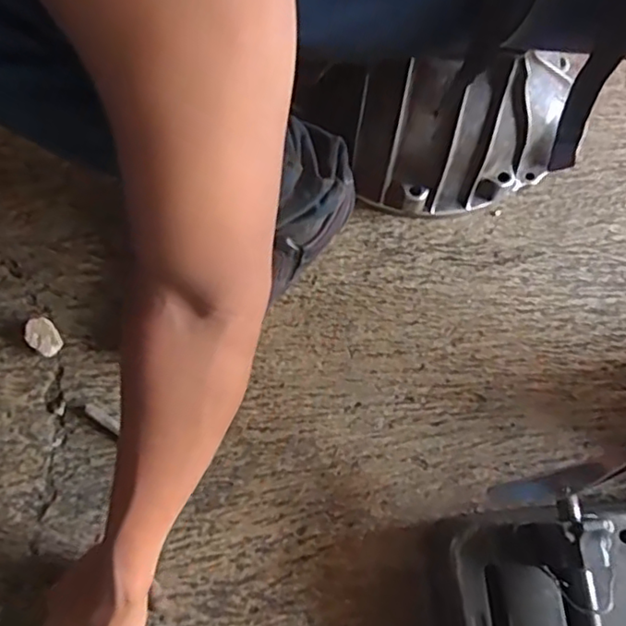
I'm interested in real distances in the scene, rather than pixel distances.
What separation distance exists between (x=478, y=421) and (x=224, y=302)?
35.6 cm

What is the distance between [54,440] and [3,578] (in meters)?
0.127

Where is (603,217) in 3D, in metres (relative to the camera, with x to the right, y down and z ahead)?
(0.323, -0.106, 0.686)

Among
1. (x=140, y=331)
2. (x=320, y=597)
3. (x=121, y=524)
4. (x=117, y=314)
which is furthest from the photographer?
(x=117, y=314)

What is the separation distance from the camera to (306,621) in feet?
1.822

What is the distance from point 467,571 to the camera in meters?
0.511

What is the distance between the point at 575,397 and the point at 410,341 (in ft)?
0.578

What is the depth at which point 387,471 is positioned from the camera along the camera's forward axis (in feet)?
1.963

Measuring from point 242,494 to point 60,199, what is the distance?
0.375 meters

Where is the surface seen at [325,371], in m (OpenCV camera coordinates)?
(0.013, 0.060, 0.628)

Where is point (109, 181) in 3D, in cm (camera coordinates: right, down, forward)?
(-22.5, -14.6, 68.2)

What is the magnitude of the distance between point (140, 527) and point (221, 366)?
13.9cm

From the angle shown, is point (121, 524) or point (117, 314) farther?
point (117, 314)

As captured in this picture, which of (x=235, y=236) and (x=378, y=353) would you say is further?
(x=378, y=353)

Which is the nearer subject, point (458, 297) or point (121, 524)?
point (121, 524)

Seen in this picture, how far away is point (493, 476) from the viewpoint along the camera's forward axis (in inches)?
23.67

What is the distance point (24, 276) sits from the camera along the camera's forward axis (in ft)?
2.131

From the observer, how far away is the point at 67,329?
637mm

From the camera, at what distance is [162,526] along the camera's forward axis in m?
0.443

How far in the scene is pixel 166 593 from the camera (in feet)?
1.838

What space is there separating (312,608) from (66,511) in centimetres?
24.6

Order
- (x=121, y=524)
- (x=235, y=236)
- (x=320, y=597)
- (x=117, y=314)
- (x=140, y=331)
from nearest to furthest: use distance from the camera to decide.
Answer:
(x=235, y=236)
(x=140, y=331)
(x=121, y=524)
(x=320, y=597)
(x=117, y=314)

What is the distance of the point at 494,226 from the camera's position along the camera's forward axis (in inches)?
26.81
